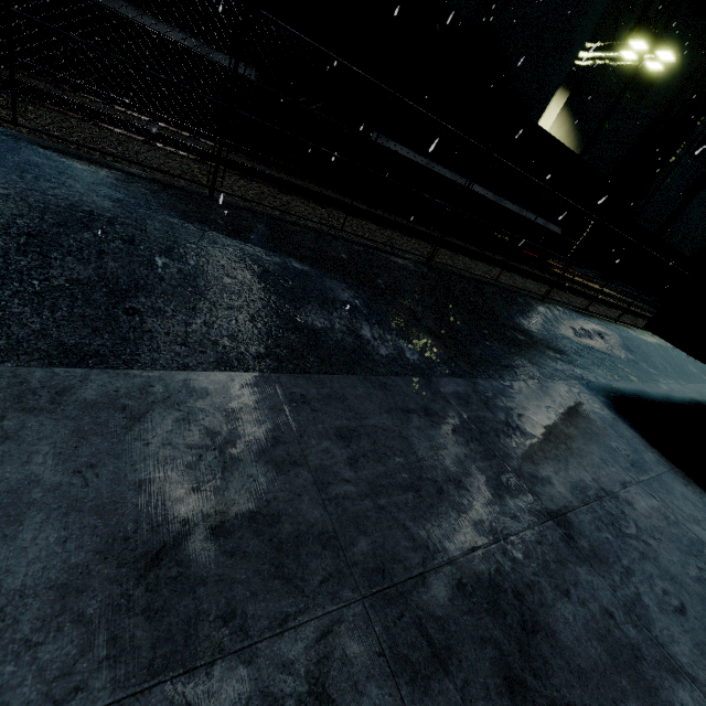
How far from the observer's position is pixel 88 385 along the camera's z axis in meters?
1.54

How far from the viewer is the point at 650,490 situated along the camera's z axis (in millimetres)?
2809

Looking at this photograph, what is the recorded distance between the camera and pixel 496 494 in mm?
2029

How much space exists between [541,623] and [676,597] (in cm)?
110

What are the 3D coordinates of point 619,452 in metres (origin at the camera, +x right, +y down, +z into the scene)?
(2.38, 0.89, 3.15)

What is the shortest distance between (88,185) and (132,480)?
149 inches

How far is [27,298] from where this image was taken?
2408 millimetres

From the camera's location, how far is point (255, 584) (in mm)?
1176

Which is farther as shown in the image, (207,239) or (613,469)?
(207,239)

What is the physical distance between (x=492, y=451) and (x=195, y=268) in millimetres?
2956

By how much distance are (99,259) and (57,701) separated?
114 inches

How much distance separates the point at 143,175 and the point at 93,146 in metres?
0.66

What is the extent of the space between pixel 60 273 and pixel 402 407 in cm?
270

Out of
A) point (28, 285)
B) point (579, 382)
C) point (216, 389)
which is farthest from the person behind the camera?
point (579, 382)

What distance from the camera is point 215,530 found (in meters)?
1.26

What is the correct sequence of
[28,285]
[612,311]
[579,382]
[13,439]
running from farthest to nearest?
[612,311] > [579,382] > [28,285] > [13,439]

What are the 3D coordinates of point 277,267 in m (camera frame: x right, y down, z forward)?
(-0.84, -0.95, 3.91)

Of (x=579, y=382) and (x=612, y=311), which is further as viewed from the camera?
(x=612, y=311)

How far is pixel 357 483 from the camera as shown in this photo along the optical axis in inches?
66.6

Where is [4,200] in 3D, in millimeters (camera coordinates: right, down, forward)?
(-2758, -1211, 2797)

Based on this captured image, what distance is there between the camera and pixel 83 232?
2.93m

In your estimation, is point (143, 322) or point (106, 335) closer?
point (106, 335)

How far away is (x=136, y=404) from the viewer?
156cm
